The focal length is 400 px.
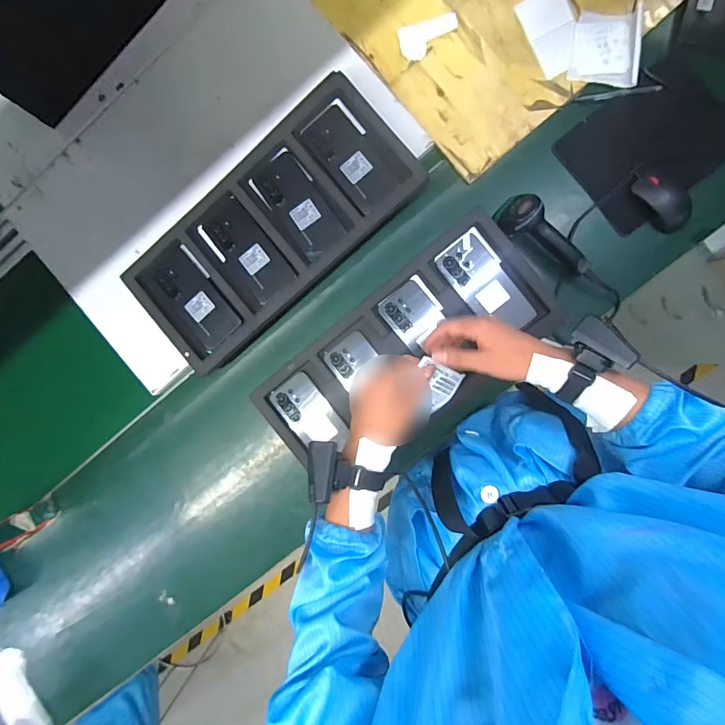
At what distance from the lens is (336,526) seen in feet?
1.494

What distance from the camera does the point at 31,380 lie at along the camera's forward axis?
1136mm

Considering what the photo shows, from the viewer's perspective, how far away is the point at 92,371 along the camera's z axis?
4.024 feet

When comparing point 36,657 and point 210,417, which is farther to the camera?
point 36,657

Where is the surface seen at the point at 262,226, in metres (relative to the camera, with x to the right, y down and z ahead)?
(-0.163, -0.221, 0.646)

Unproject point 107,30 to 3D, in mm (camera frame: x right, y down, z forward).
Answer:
(-451, -587, 701)

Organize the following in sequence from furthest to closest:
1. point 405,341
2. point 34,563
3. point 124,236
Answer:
point 34,563 > point 124,236 > point 405,341

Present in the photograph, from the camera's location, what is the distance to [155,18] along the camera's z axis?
73.4cm

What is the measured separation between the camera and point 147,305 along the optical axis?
0.661 m

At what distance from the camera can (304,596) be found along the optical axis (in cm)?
44.0

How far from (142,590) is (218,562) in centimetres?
17.9

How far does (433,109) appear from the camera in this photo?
70.0 cm

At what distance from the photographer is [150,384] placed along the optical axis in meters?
0.772

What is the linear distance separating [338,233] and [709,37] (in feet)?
2.309

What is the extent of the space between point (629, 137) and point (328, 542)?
81.3 cm

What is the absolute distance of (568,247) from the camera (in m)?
0.654

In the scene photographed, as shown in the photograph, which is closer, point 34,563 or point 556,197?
point 556,197

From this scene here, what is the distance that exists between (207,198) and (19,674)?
1.121 m

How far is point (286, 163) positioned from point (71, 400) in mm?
1059

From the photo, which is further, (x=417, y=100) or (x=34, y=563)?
(x=34, y=563)

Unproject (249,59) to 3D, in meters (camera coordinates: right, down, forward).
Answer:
(-0.207, -0.557, 0.729)

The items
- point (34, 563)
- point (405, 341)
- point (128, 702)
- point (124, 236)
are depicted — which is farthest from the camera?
point (128, 702)

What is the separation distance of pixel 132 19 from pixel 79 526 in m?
0.980
